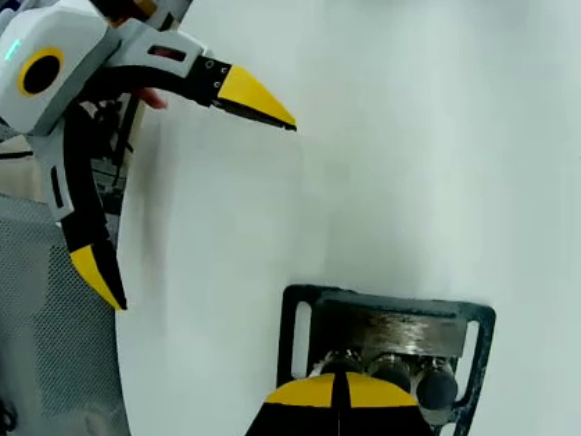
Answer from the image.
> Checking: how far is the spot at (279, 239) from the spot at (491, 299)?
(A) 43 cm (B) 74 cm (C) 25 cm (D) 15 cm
(D)
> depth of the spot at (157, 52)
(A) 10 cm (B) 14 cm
(B)
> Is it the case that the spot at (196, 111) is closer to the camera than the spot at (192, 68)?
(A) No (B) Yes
(A)
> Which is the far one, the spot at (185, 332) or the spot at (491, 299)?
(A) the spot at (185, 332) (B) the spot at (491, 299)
(A)
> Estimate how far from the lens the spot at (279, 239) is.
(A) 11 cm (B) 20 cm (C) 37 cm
(B)
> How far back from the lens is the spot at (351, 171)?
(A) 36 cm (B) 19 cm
(B)
